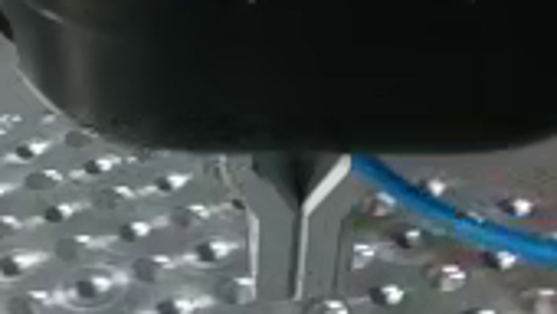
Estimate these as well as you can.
What depth does the camera see the spot at 129,299 at, in centimetres? Digits only. 21.4
Which sits further from the lens, the spot at 96,289 or the spot at 126,174? spot at 126,174
Give me the direct distance from the spot at 18,312 to the spot at 99,230. In centimetres, please. Digits only. 3.1
Could you estimate how far the spot at 18,312 is from the camera, in centimetres? Digits only. 21.0
